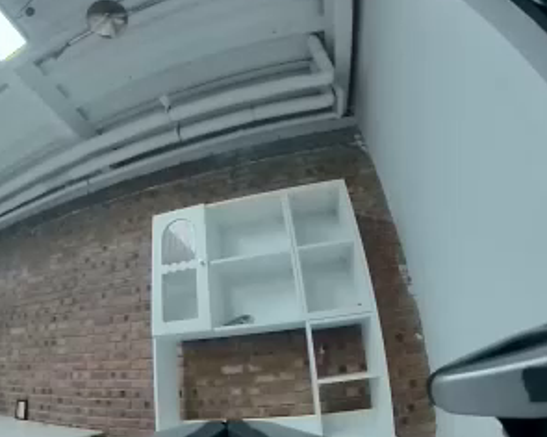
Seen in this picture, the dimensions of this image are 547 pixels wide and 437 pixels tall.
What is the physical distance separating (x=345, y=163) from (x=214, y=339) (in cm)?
141.2

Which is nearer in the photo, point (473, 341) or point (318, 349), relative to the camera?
point (473, 341)

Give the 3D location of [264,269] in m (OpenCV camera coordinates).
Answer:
(-0.046, 0.264, 1.456)

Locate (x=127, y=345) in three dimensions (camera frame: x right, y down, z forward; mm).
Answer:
(-907, 763, 1454)

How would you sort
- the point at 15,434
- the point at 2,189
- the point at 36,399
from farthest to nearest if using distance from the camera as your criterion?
the point at 2,189 → the point at 36,399 → the point at 15,434

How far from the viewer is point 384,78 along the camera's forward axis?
1.479 metres

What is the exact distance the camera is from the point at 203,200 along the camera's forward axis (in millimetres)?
1911

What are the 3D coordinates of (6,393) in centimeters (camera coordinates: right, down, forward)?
(-210.9, 127.5, 130.7)

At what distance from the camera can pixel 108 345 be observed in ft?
4.797

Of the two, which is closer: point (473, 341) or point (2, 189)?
point (473, 341)

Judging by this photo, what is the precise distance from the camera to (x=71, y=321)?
1570mm

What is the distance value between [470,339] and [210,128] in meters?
1.807

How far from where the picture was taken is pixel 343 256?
1439 mm

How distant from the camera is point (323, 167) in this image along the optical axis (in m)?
1.938

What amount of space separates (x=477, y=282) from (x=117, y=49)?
226.8cm

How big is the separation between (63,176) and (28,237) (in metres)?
0.795

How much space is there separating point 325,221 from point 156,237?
948 mm

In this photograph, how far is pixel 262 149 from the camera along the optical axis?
2.080 m

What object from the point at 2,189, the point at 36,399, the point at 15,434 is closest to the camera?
the point at 15,434

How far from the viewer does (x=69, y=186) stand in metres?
1.954

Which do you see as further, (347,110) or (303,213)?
(347,110)

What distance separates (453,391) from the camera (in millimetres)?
127

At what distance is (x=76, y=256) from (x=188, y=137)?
1231mm
